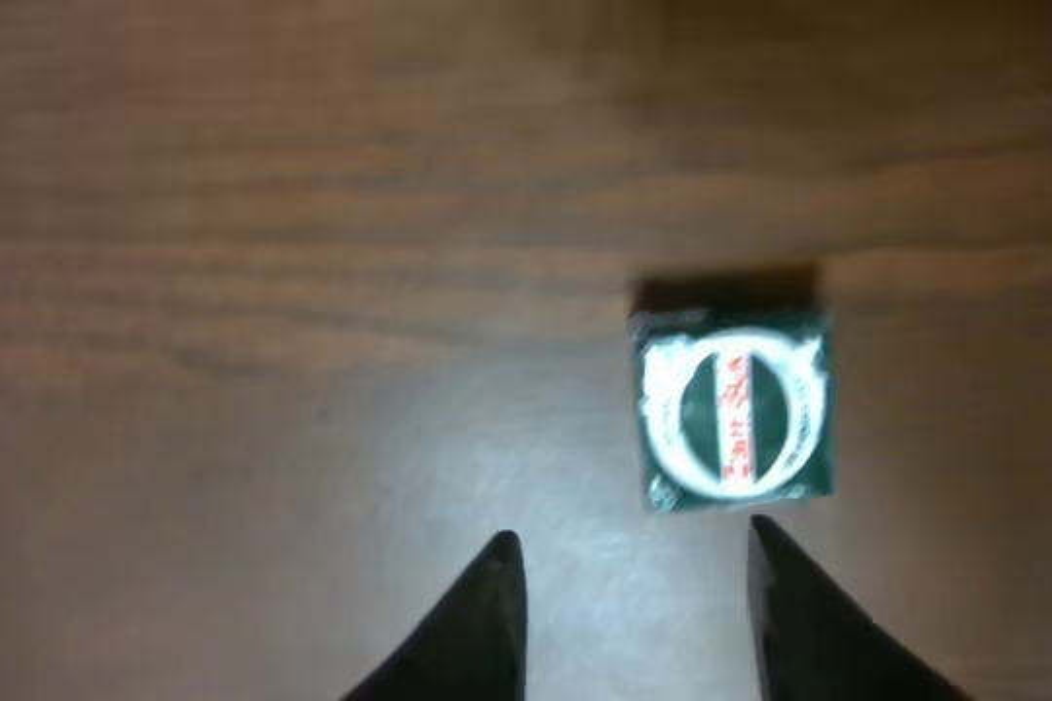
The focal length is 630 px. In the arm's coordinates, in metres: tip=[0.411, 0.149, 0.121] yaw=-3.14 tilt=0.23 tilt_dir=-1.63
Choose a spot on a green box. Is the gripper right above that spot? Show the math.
Green box: pixel (733, 367)
Where the gripper would land: (614, 374)
Error right in the image ≈ 0.036 m
Error up in the image ≈ 0.008 m
Image right, in the arm's axes = (cos(yaw), sin(yaw)) = (cos(-3.14), sin(-3.14)) = (-1.000, -0.002)
Image up, in the arm's axes = (-sin(yaw), cos(yaw)) = (0.002, -1.000)
Move = error right × image right + error up × image up = 0.036 × (-1.000, -0.002) + 0.008 × (0.002, -1.000) = (-0.036, -0.008) m
Target = tip + move = (0.411, 0.149) + (-0.036, -0.008) = (0.375, 0.141) m
Distance to move = √((-0.036)² + (-0.008)²) = 0.037 m
Lined up (within 0.02 m)? 0.037 ≥ 0.02, so no
